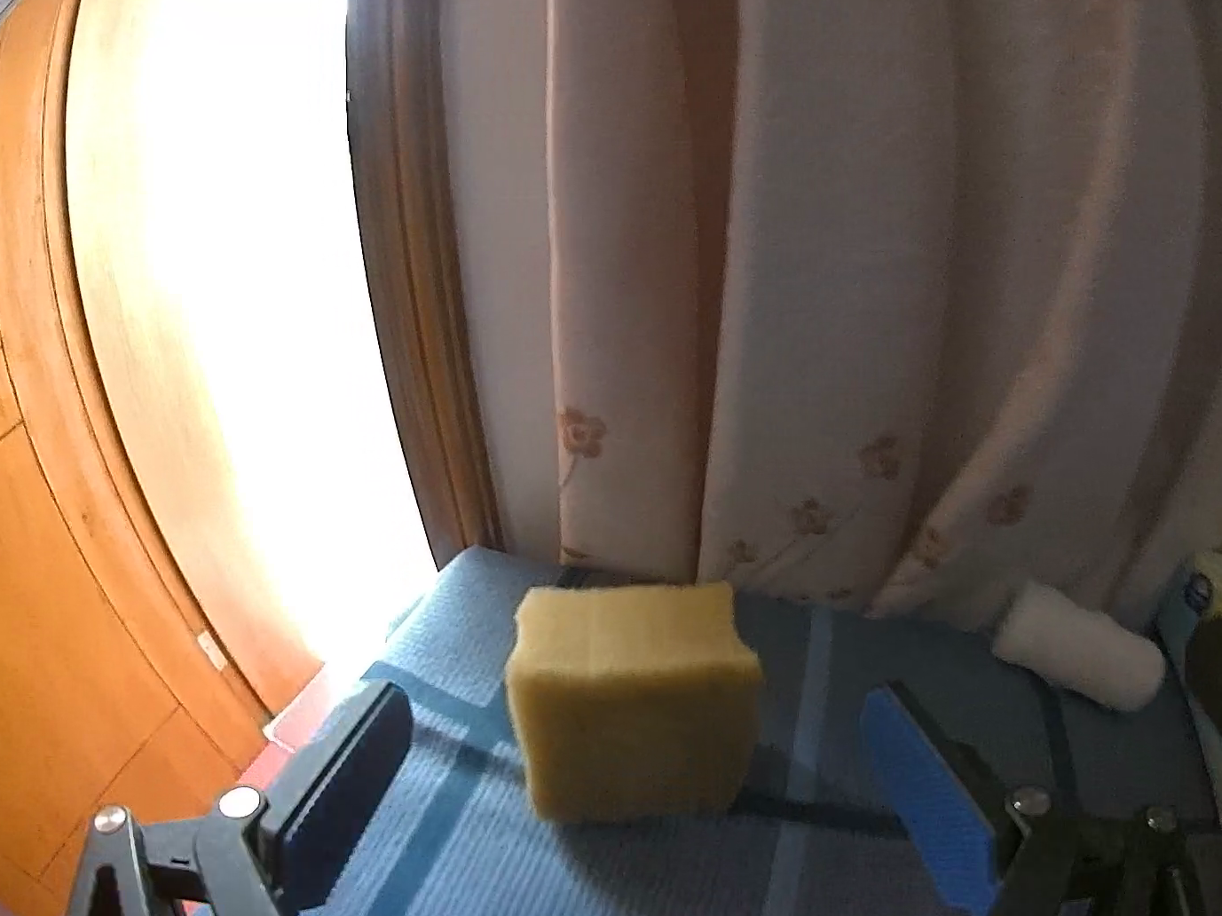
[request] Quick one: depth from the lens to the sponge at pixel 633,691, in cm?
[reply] 12.6 cm.
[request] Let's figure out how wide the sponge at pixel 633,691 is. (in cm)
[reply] 6.3 cm.
